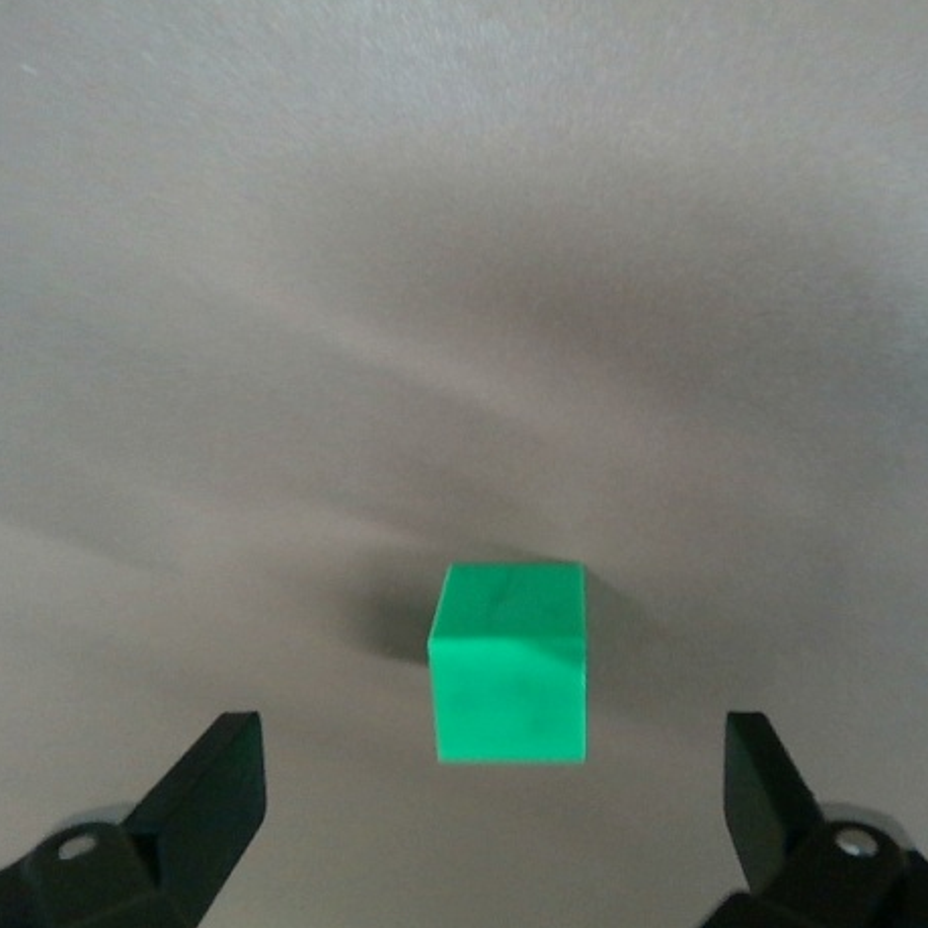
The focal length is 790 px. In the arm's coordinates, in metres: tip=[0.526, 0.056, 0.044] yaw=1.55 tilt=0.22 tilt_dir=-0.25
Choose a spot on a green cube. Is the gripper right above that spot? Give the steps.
Green cube: pixel (513, 657)
Going straight down, the gripper lands at: (496, 758)
Error right in the image ≈ 0.004 m
Error up in the image ≈ 0.024 m
Image right, in the arm's axes = (cos(yaw), sin(yaw)) = (cos(1.55), sin(1.55)) = (0.021, 1.000)
Image up, in the arm's axes = (-sin(yaw), cos(yaw)) = (-1.000, 0.021)
Move = error right * image right + error up * image up = 0.004 * (0.021, 1.000) + 0.024 * (-1.000, 0.021) = (-0.024, 0.005) m
Target = tip + move = (0.526, 0.056) + (-0.024, 0.005) = (0.502, 0.061) m
Length of the move = sqrt((-0.024)^2 + 0.005^2) = 0.025 m
Lined up (within 0.02 m)? 0.025 >= 0.02, so no
